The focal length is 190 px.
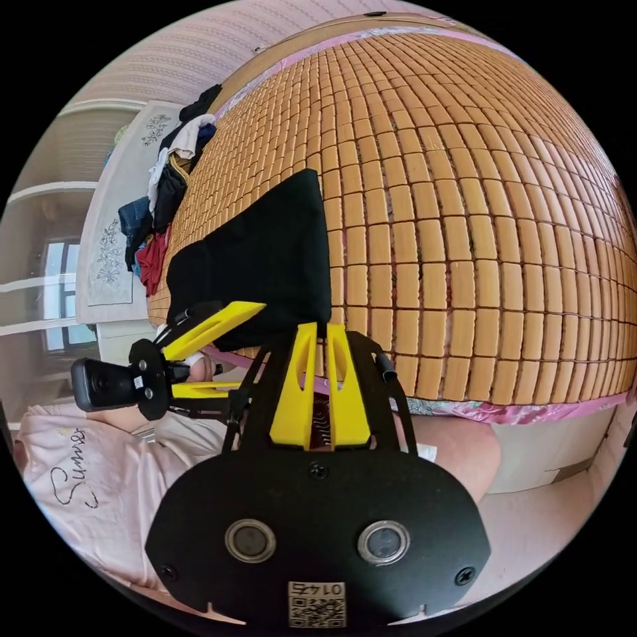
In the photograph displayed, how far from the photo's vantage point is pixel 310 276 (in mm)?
193

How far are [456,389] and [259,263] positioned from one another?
26.5cm

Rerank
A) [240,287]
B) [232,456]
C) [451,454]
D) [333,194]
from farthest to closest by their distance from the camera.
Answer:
1. [240,287]
2. [333,194]
3. [451,454]
4. [232,456]

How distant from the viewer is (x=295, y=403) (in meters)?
0.070

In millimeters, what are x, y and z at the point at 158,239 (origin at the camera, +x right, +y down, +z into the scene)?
(-707, -380, 605)

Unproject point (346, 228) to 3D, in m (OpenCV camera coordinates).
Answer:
(0.031, -0.100, 0.178)

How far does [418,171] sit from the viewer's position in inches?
5.03

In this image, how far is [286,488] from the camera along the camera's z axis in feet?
0.128

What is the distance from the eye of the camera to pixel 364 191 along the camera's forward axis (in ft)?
0.531

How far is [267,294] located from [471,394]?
0.247 m

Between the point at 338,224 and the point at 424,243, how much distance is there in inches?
3.54

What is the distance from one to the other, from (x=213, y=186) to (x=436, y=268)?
517 millimetres

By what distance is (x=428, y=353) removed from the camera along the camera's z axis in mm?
145

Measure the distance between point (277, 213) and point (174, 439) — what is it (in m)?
0.471

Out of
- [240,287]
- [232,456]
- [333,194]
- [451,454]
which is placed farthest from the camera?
[240,287]

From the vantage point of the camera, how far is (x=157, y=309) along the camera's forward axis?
697 millimetres

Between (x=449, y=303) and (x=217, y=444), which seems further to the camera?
(x=217, y=444)

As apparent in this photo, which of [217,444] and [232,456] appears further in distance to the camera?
[217,444]

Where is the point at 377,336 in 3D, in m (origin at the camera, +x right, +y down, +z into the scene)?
(0.058, 0.011, 0.170)

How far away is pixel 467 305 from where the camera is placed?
4.85 inches

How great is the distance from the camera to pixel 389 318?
16.2cm

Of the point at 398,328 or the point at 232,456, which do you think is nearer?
the point at 232,456
